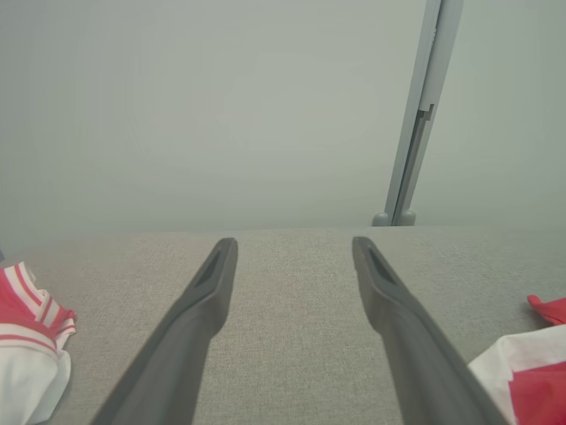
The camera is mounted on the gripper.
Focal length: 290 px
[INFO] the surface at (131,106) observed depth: 57.9 cm
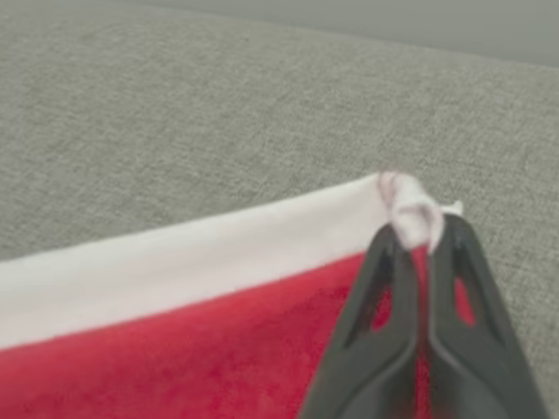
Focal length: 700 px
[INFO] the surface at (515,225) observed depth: 14.3 cm
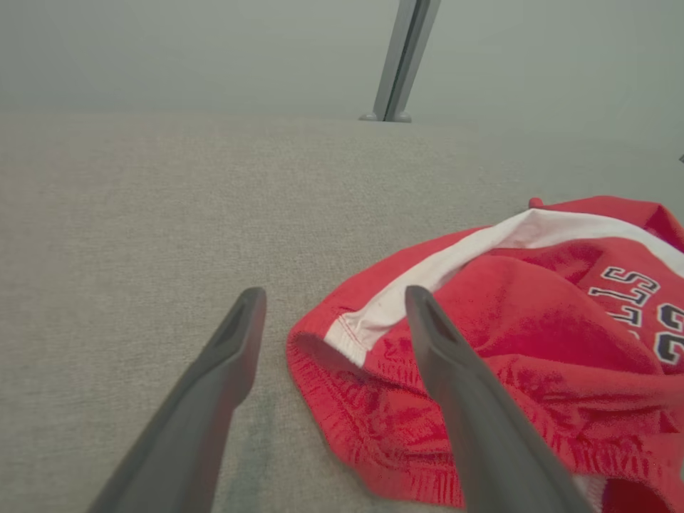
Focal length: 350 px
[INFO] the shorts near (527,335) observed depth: 16.6 cm
